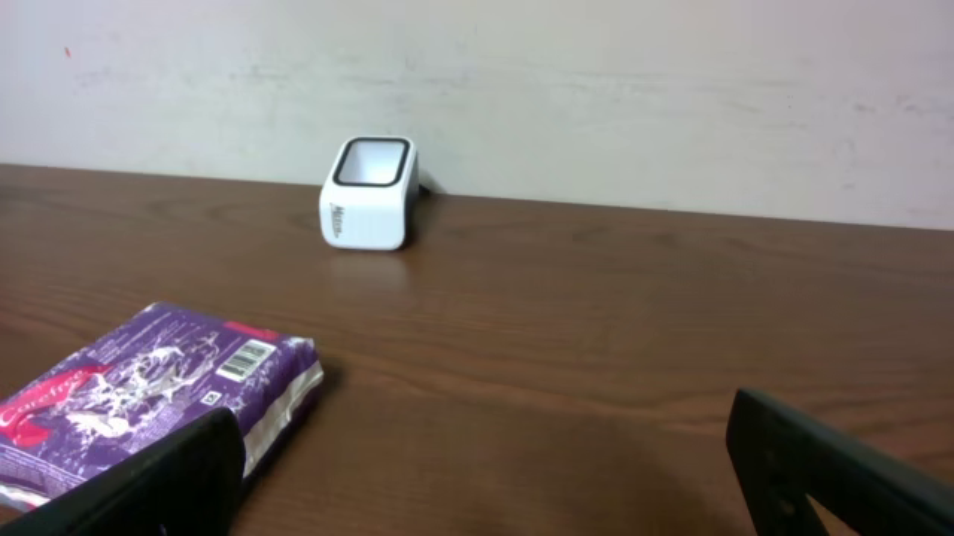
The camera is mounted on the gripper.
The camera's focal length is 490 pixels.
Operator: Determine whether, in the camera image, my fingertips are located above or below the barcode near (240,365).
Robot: below
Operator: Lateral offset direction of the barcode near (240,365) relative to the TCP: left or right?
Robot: left
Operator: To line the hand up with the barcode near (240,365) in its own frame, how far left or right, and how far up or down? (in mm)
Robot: left 131 mm and down 92 mm
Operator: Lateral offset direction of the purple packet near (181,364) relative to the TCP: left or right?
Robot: left
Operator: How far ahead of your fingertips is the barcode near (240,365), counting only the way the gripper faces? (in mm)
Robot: 150 mm
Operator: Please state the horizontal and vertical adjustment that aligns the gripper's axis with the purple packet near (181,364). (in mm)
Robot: left 162 mm and down 89 mm
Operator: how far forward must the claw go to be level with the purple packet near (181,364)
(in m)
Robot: 0.146 m
